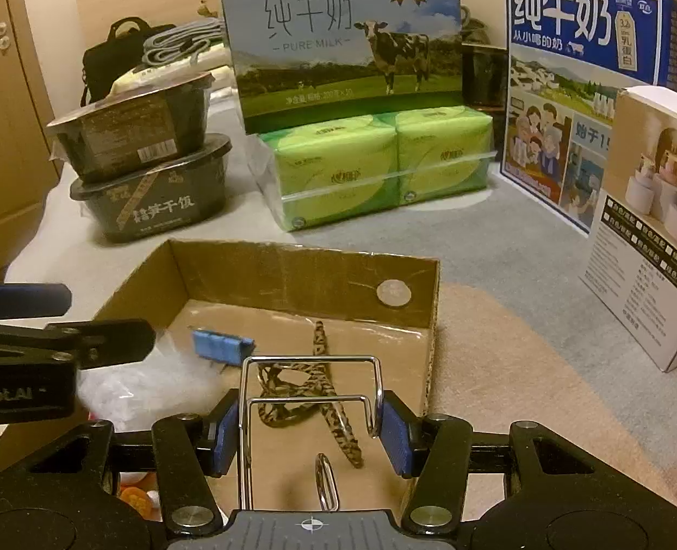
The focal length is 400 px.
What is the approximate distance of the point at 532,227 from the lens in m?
0.406

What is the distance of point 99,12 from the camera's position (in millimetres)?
1015

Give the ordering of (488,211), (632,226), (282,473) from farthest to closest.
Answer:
1. (488,211)
2. (632,226)
3. (282,473)

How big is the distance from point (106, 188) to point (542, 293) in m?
0.450

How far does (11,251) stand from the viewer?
1.385m

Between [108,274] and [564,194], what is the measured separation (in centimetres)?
51.9

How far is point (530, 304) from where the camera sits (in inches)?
12.36

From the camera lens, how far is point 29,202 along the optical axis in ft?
4.320

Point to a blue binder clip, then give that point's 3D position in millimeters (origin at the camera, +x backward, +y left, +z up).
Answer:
(223, 344), at (-270, 79, -48)

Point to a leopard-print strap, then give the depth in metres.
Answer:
[329, 415], 0.239 metres

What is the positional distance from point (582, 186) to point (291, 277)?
33.0cm

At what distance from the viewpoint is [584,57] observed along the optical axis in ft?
1.028

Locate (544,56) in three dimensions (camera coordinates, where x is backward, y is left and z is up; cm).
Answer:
(-36.6, -23.2, 24.6)

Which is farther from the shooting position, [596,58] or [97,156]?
[97,156]

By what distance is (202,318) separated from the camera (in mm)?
319

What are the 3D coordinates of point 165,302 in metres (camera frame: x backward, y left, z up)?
(-0.307, 0.139, -0.021)

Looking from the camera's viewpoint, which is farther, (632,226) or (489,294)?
(489,294)

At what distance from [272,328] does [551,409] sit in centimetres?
21.1

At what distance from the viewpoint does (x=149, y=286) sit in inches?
11.27

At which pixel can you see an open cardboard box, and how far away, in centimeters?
(302, 257), 28.4 centimeters
